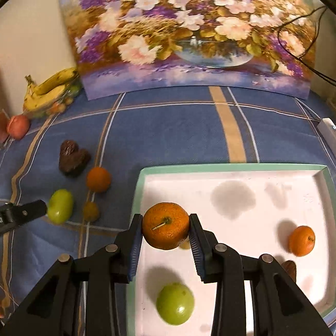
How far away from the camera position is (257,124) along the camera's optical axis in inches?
9.31

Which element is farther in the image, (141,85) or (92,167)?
(141,85)

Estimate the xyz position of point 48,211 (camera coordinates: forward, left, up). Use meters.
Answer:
(0.166, 0.164, -0.058)

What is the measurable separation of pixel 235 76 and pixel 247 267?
0.356 metres

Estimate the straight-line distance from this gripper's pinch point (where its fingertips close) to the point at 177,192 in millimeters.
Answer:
70

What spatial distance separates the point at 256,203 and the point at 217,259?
0.138 m

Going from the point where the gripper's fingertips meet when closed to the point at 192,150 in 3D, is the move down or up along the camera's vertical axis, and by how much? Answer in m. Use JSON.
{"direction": "up", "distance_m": 0.069}

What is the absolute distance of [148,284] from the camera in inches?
5.51

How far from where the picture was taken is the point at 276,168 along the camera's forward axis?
17.5 centimetres

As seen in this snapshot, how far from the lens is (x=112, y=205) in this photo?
0.195 metres

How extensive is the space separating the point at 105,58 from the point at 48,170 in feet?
0.861

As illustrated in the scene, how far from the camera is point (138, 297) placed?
0.427ft

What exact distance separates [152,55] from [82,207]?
310mm

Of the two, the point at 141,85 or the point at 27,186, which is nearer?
the point at 27,186

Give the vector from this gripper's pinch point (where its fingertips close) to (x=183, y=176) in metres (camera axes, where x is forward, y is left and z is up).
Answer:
(0.067, -0.021, 0.034)

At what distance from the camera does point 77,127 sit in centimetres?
28.6

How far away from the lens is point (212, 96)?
11.30 inches

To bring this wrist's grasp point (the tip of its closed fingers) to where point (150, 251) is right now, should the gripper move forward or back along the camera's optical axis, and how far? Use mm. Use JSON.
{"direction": "forward", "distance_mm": 33}

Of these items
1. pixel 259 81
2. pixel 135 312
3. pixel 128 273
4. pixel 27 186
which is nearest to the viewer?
pixel 128 273

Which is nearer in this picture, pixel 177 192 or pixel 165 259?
pixel 165 259

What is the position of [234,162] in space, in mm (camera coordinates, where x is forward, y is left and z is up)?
(206, -92, 8)

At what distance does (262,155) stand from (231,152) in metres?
0.050

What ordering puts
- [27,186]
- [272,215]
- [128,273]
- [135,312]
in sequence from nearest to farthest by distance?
[128,273], [135,312], [272,215], [27,186]

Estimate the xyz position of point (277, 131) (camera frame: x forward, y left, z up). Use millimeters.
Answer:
(227, -195, 67)

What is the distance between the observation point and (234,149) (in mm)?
214

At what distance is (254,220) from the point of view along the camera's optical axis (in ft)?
0.539

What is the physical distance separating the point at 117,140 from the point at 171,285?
8.64 inches
